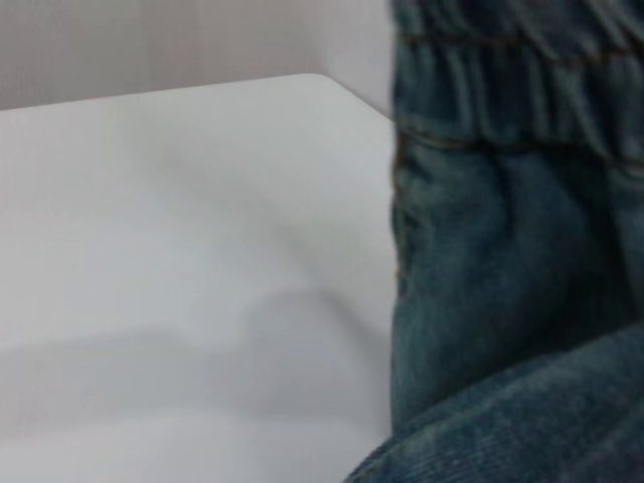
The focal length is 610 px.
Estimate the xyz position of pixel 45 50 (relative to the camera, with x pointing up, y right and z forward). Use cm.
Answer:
(21.4, -31.5, 68.6)

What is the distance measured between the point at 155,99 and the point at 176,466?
0.44 meters

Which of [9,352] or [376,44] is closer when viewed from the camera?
[9,352]

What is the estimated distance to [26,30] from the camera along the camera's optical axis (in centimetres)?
66.4

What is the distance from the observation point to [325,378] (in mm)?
327

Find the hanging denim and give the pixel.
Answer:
(503, 252)

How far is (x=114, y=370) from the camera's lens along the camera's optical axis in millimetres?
327

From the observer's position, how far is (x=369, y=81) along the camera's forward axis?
0.62 m

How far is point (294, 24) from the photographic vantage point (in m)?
0.71

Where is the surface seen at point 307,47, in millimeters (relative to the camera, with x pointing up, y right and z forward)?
(227, -25, 710)

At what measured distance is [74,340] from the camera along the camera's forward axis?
1.129 feet

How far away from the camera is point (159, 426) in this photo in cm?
29.9

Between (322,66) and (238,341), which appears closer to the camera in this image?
(238,341)

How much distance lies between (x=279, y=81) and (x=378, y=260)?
345 millimetres

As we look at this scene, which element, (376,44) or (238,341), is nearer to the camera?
(238,341)

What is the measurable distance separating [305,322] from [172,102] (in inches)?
14.02

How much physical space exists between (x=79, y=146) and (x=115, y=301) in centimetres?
22.4

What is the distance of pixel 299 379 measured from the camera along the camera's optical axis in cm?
32.5
